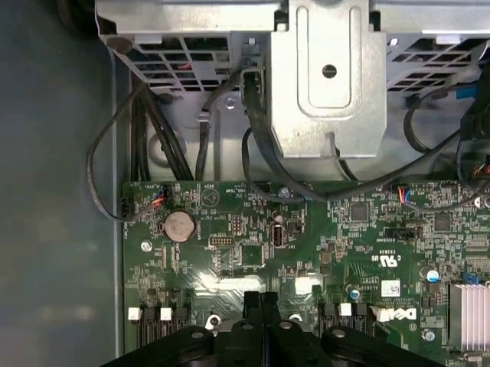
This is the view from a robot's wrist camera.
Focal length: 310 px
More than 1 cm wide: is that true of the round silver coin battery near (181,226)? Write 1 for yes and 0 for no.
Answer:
1
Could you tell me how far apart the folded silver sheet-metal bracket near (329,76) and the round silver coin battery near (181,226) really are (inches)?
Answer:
Around 5.1 in
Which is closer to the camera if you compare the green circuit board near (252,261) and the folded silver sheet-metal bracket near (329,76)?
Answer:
The folded silver sheet-metal bracket
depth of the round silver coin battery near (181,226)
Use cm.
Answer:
Around 20.2 cm
